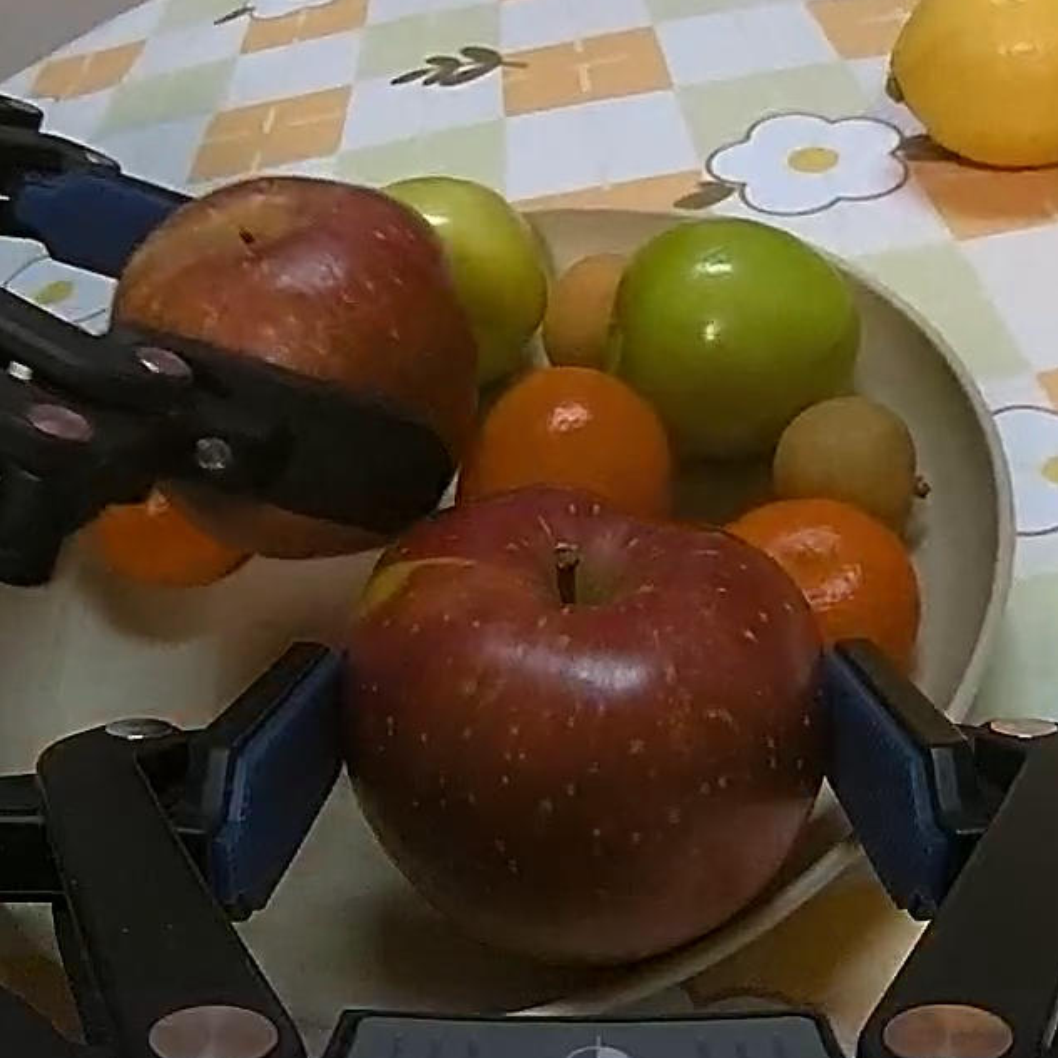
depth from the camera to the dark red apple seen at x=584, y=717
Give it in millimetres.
about 117 millimetres
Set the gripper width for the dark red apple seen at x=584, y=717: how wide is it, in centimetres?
about 5.0 centimetres
